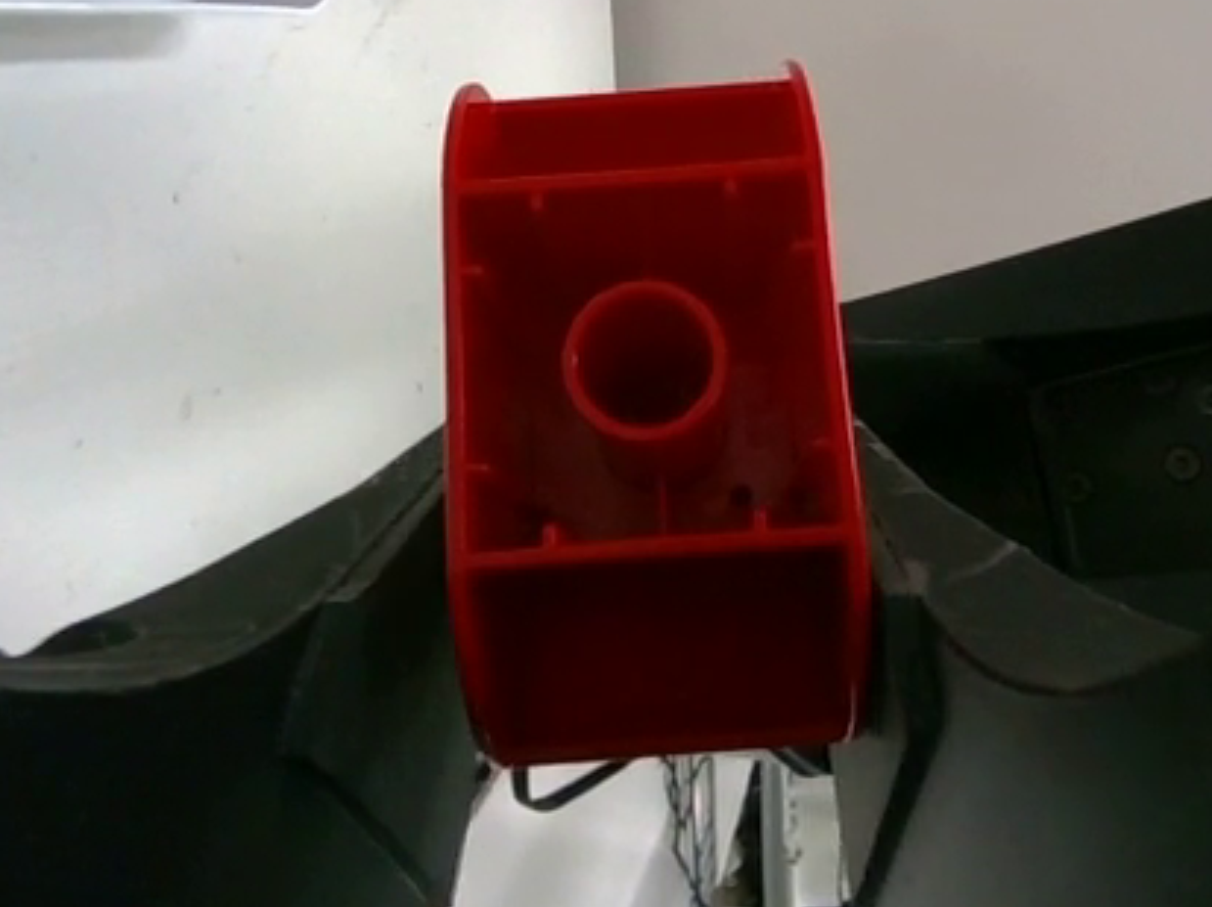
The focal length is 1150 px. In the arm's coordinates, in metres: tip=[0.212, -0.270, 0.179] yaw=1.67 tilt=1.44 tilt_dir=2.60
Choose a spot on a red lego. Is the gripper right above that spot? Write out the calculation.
Red lego: pixel (658, 547)
Where the gripper would land: left of the image
Error right in the image ≈ -0.053 m, ignoring height (the point only appears right of the landing spot because of the viewpoint)
Error up in the image ≈ -0.007 m
Image right, in the arm's axes = (cos(yaw), sin(yaw)) = (cos(1.67), sin(1.67)) = (-0.099, 0.995)
Image up, in the arm's axes = (-sin(yaw), cos(yaw)) = (-0.995, -0.099)
Move = error right × image right + error up × image up = -0.053 × (-0.099, 0.995) + (-0.007) × (-0.995, -0.099) = (0.012, -0.052) m
New position = tip + move = (0.212, -0.270) + (0.012, -0.052) = (0.224, -0.322) m
Length of the move = √(0.012² + (-0.052)²) = 0.053 m
Lined up (within 0.02 m)? 0.053 ≥ 0.02, so no
